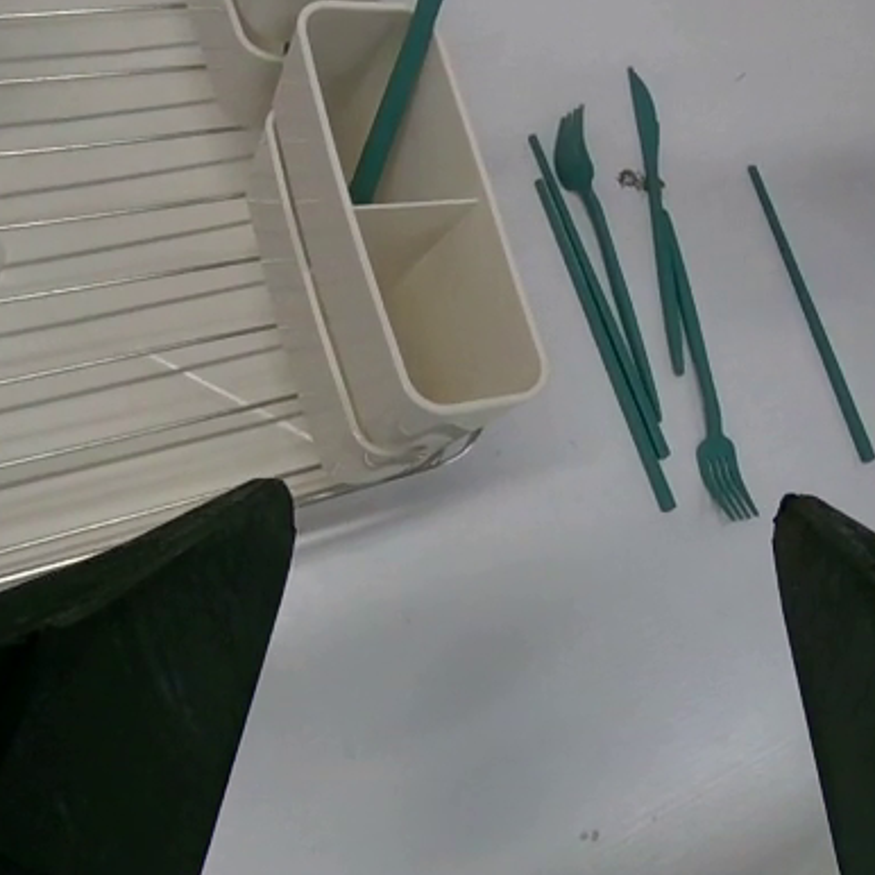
1. The fork at column 717, row 461 won't move. To reach it, does the knife at column 647, row 121 go up or down in the image?
Down
2. To avoid the thin handle at column 592, row 200, does the gripper go right or left?
Left
3. State which way the fork at column 717, row 461 must move sideways for it to be horizontally centred in the photo.
Left
4. Relative to the gripper, is the knife at column 647, row 121 positioned on the left or the right in this image?
Right
5. The fork at column 717, row 461 doesn't move. Which direction in the frame, up or down, does the thin handle at column 592, row 200 have to travel to reach it?
Down
